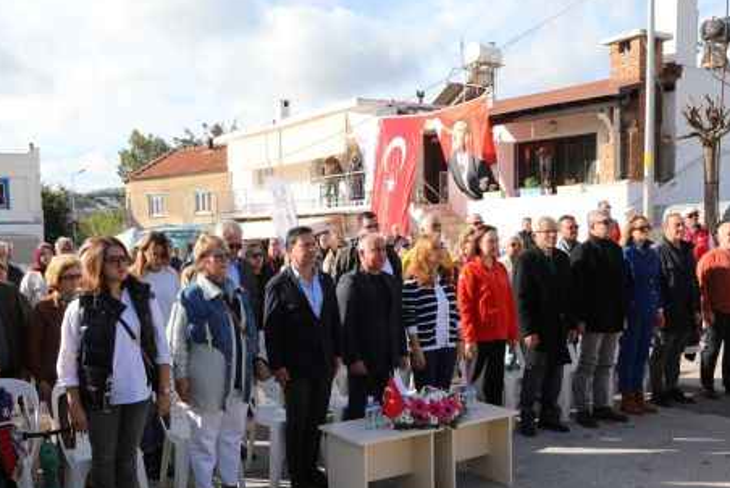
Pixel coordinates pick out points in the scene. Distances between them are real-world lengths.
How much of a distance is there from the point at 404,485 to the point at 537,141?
16.6 m

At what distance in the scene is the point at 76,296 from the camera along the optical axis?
13.9ft

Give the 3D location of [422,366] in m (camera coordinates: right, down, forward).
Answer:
(0.46, 0.99, 5.68)

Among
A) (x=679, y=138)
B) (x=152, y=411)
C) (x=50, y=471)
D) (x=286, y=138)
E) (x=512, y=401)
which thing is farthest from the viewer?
(x=286, y=138)

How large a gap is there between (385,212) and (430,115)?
2743mm

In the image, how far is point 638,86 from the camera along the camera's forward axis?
17.2 m

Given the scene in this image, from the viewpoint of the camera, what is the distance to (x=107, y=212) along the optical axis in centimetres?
5005

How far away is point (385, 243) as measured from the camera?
5350mm

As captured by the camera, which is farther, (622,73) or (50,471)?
(622,73)

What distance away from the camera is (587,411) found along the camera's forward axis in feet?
22.0

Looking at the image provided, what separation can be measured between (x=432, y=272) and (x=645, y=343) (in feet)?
8.24

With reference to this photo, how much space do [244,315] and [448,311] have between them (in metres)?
1.94

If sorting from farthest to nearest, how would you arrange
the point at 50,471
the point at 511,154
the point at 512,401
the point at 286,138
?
the point at 286,138, the point at 511,154, the point at 512,401, the point at 50,471

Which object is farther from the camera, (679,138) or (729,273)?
(679,138)

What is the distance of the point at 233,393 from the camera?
14.9ft

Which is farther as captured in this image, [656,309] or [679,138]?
[679,138]

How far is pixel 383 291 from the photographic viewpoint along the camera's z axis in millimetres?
5215

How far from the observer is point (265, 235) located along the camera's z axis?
89.1ft

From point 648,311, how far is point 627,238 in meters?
0.73

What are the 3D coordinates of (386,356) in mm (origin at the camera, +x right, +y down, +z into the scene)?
(158, 842, 5245)

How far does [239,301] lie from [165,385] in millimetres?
796

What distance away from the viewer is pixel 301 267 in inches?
193

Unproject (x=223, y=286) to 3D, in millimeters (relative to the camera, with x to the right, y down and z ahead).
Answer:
(-933, 282, 4550)
